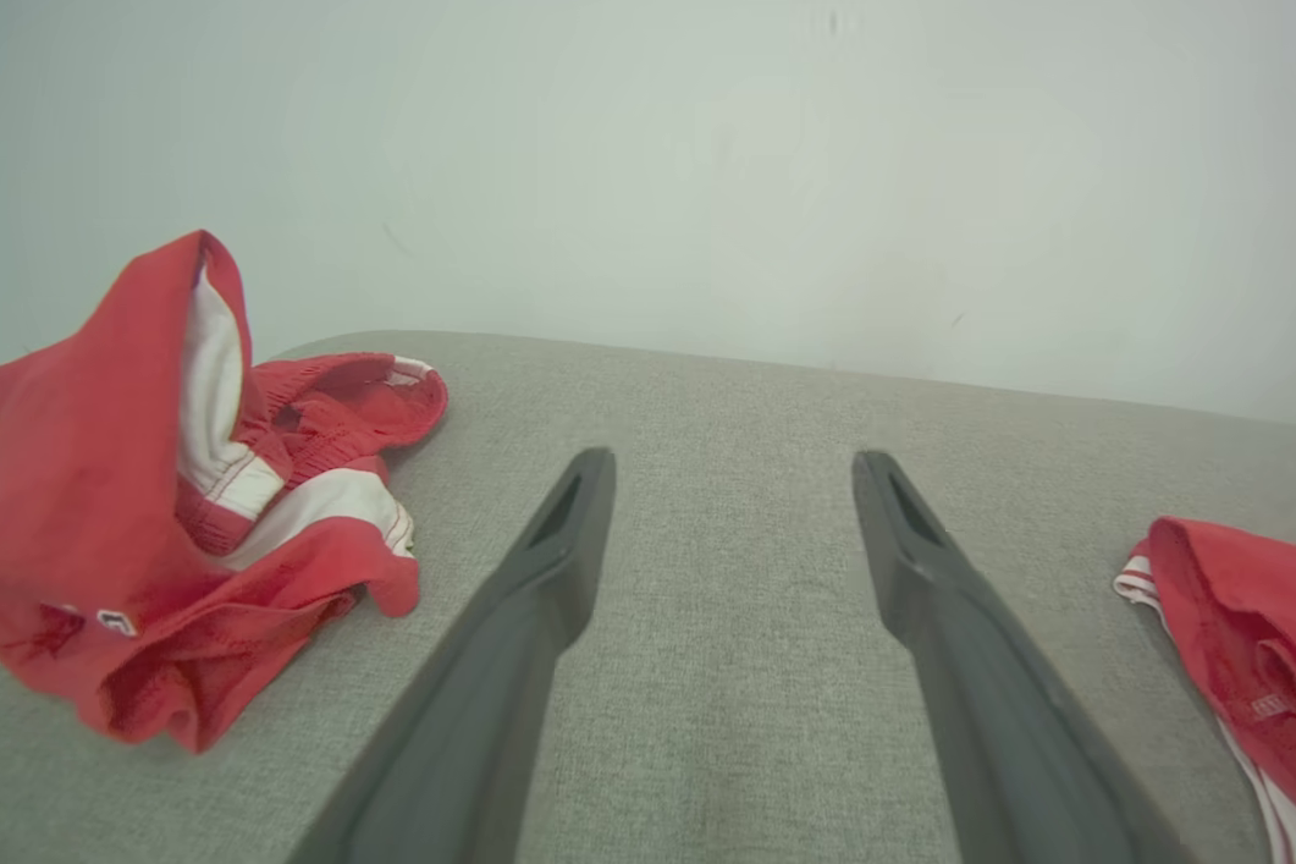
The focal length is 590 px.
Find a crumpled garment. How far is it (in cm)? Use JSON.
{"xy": [88, 474], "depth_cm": 16.1}
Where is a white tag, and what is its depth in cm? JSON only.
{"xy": [115, 620], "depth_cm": 16.4}
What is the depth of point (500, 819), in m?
0.063
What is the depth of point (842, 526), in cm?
28.0
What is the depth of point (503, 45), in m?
0.502
